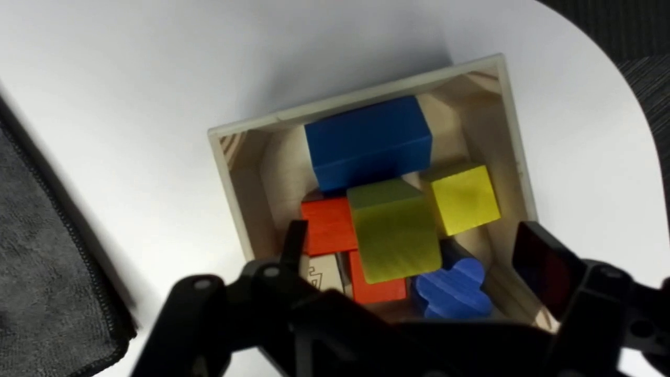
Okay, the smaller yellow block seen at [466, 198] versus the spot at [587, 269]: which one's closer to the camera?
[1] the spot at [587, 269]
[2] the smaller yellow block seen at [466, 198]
1
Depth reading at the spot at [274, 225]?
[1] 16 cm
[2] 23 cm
2
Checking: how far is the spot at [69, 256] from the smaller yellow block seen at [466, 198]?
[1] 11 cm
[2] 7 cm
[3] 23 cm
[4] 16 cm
3
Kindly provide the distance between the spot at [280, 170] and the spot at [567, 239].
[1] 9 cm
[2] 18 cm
2
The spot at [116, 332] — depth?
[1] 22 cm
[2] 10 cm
1
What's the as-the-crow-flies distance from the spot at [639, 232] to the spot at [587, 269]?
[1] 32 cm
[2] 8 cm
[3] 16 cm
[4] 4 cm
3
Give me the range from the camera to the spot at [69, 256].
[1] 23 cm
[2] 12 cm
1
